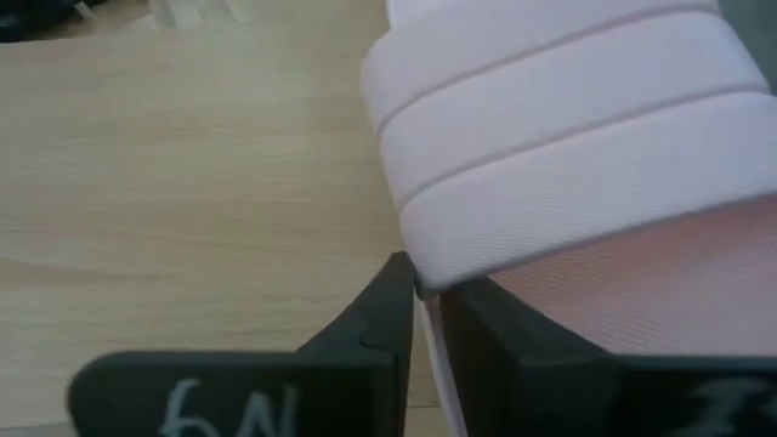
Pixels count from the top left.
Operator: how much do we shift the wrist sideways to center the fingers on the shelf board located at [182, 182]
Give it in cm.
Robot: Left: 10.2 cm
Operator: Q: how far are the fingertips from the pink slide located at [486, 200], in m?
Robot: Approximately 0.030 m
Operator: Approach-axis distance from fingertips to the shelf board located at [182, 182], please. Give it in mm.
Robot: Approximately 75 mm
